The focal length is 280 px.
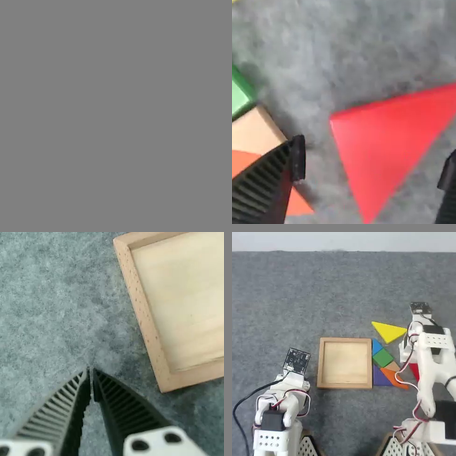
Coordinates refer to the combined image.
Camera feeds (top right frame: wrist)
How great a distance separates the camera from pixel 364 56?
133 millimetres

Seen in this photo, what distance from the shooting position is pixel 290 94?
13.9 cm

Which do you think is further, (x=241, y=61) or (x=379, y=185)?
(x=379, y=185)

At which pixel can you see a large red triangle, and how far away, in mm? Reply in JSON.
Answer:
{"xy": [397, 135], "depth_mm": 144}

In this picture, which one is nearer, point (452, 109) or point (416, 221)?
point (452, 109)

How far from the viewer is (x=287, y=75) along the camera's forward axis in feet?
0.443

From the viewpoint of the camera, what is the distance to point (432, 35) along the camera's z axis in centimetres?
13.0

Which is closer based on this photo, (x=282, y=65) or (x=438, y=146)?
(x=282, y=65)

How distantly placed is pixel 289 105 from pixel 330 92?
0.022 metres

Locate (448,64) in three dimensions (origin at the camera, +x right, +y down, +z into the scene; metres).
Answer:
(0.048, -0.022, 0.136)

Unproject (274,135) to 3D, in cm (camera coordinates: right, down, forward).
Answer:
(-3.4, 1.2, 13.8)

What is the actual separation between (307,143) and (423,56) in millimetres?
73

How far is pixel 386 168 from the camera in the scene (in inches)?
5.95

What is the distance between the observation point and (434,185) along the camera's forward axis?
0.165m

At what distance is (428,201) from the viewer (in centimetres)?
16.9

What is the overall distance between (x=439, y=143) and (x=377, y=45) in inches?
2.43

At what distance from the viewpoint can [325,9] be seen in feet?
0.406

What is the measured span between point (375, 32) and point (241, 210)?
9.1 centimetres
